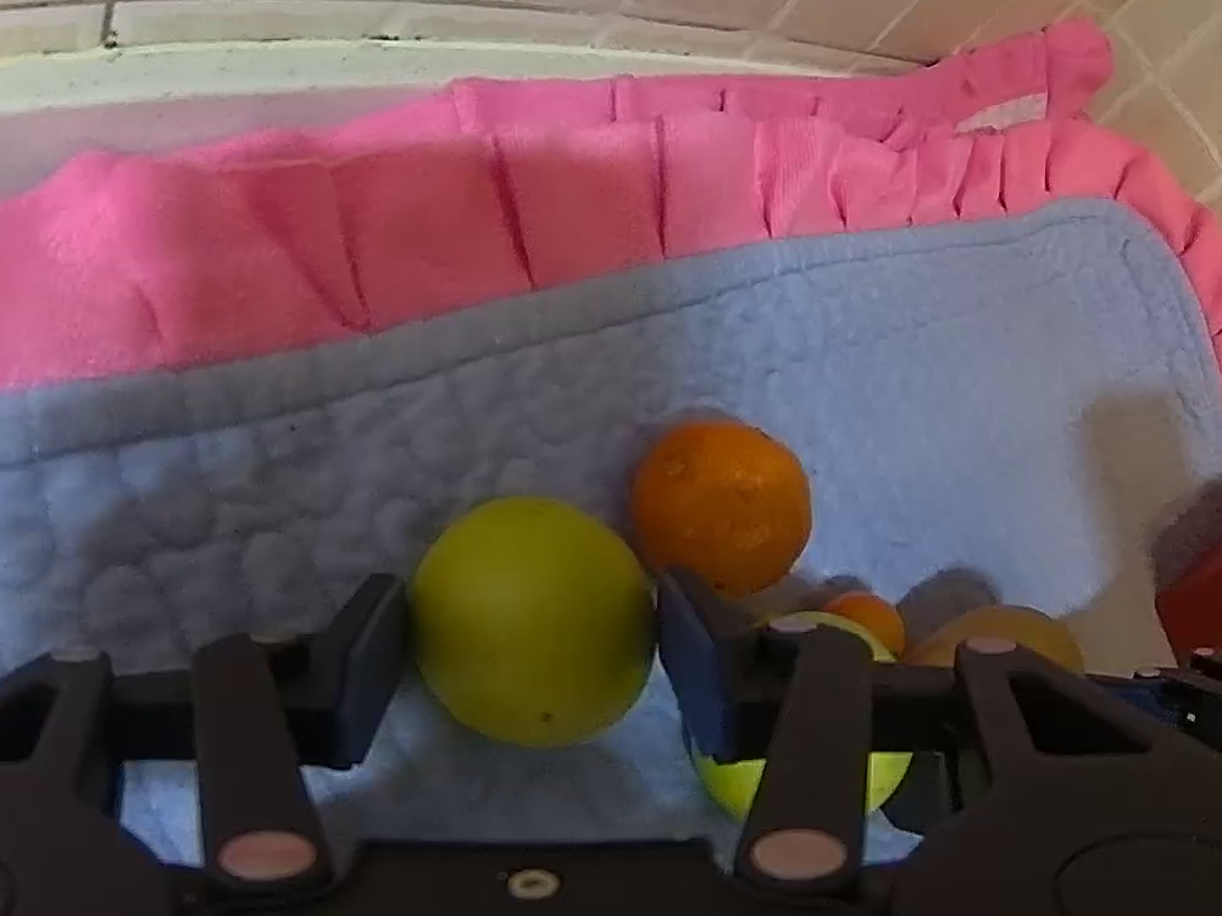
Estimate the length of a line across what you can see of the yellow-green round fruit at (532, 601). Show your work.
True span ≈ 4.1 cm
Endpoints: (532, 498), (532, 745)
Span in the image = 745 - 498 = 247 px
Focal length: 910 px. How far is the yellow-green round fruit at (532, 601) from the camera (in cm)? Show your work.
Depth = focal length × true span / span in the image = 910 × 4.1 / 247 = 15.1 cm
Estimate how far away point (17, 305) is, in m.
0.151
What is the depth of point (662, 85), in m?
0.269
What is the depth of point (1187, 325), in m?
0.396
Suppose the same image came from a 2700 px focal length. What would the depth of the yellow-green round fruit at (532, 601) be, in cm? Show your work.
Depth = focal length × true span / span in the image = 2700 × 4.1 / 247 = 44.8 cm
